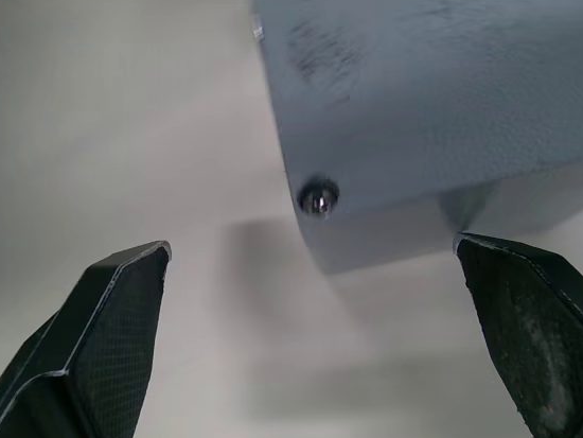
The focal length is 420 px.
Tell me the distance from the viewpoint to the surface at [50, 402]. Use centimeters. 5.7 centimeters.
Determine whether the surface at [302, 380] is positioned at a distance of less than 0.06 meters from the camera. No.
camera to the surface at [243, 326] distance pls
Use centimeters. 12.7 centimeters.
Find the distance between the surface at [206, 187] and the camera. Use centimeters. 14.4 centimeters.
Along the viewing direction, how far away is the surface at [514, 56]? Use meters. 0.082 meters.
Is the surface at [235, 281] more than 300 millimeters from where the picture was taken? No.
